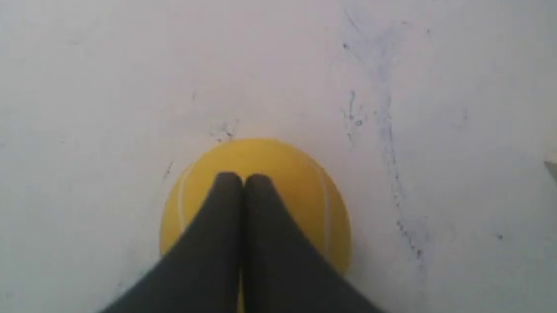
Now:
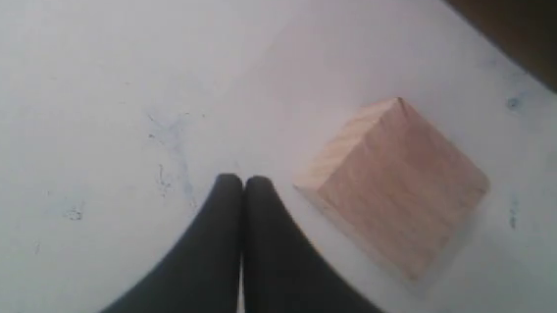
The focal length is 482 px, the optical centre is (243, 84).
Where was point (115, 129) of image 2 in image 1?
[296, 26]
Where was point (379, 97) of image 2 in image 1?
out of view
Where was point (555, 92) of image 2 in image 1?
out of view
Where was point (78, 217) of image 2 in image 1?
[227, 140]
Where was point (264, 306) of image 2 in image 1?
on the gripper
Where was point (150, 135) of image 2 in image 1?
[345, 45]
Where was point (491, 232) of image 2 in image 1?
out of view
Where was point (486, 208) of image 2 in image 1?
out of view
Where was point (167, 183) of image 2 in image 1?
[357, 119]
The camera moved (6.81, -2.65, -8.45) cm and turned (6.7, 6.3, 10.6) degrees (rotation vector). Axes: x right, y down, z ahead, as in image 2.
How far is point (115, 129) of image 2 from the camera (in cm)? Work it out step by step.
Same point in image 1: (296, 26)
Lens distortion: small
With the camera's turn undone = (296, 26) rotated by (-6.7, -6.3, -10.6) degrees = (237, 79)
Disparity in x = 237 - 115 = 122 px
Pixels from centre = 237 - 243 = -6 px
Depth = (focal length * move right - pixels from centre * move ahead) / disparity = (482 * 6.81 - (-6) * (-8.45)) / 122 = (3282.42 - 50.7) / 122 = 3231.72 / 122 = 26.5 cm
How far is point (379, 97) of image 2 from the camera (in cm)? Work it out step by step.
Same point in image 1: out of view, so can't triangulate
Estimated depth ≈ 28.2 cm
